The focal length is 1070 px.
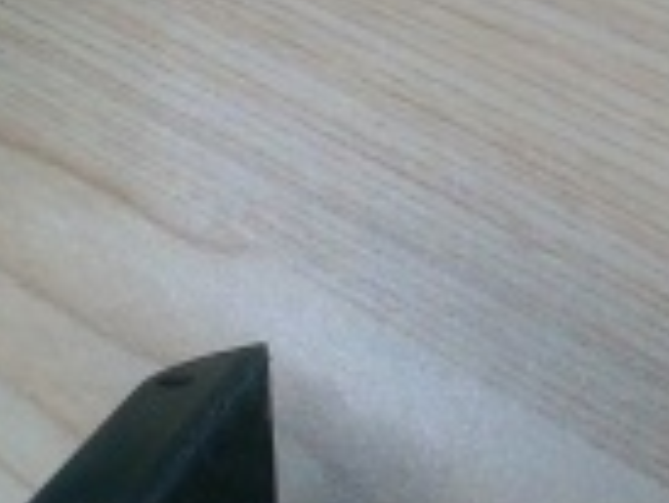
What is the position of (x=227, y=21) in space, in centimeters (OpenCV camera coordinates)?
(-1.4, -3.0, 15.2)

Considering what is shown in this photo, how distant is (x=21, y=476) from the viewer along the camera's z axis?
4.53 inches

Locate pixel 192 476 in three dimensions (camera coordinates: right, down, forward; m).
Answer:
(-0.009, 0.015, 0.071)

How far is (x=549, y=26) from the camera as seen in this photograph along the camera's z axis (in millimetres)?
144

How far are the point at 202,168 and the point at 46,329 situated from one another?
1.08 inches

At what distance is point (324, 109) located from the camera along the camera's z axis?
0.460 ft

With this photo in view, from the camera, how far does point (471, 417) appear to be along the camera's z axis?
112 millimetres

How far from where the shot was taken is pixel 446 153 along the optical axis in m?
0.133

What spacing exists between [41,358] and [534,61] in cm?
7.1

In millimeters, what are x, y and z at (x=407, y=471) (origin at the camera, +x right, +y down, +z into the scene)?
(8, 23, 109)

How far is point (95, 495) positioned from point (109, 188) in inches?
2.98

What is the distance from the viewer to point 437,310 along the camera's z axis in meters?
0.120

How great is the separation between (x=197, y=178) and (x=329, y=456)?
0.138 feet

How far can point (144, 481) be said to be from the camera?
6.7 centimetres

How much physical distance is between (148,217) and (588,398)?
57 millimetres

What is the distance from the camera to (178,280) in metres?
0.127

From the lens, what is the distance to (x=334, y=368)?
117 mm

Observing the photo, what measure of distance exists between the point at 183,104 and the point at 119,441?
77 millimetres
